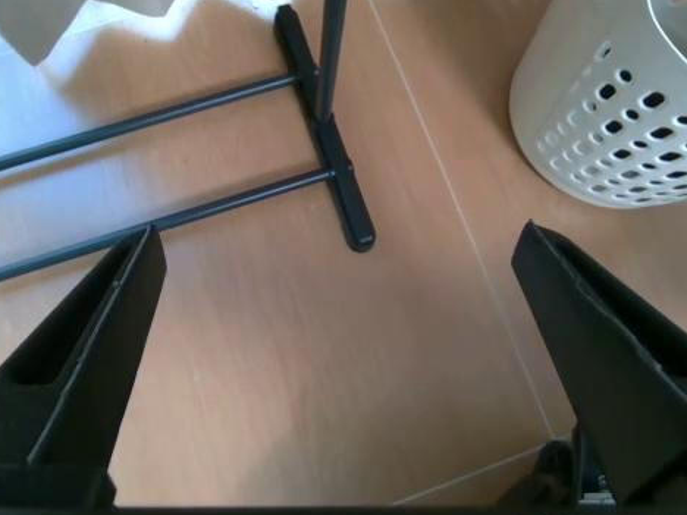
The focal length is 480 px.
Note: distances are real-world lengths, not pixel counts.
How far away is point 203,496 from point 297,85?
0.62 meters

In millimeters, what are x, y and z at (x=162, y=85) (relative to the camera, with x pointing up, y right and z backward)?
(276, -291, -747)

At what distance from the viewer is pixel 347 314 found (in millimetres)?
705

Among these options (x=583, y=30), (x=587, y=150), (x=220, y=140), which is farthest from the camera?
(x=220, y=140)

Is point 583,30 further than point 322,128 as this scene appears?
No

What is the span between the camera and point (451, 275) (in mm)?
731

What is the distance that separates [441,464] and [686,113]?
505 millimetres

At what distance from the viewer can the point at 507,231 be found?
29.63 inches

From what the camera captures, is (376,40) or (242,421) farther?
(376,40)

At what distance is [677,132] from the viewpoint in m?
0.51

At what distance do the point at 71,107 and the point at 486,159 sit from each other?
0.66 meters

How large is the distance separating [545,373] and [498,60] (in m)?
0.50

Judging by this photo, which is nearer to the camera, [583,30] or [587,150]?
[583,30]

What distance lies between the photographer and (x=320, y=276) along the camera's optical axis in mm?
712

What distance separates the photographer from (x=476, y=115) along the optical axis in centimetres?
78.7

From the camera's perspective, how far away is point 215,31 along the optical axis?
775 millimetres

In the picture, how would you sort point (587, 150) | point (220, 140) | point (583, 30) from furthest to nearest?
point (220, 140)
point (587, 150)
point (583, 30)

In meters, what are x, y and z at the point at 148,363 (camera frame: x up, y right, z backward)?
(-0.151, -0.279, -0.664)

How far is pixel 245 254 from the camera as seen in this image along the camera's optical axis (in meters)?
0.71

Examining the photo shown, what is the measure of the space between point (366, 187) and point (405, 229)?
0.293ft

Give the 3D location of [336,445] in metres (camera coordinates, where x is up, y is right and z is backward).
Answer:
(-0.261, -0.010, -0.665)

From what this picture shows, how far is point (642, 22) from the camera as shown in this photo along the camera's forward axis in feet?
1.46

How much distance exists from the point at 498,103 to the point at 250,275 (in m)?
0.48
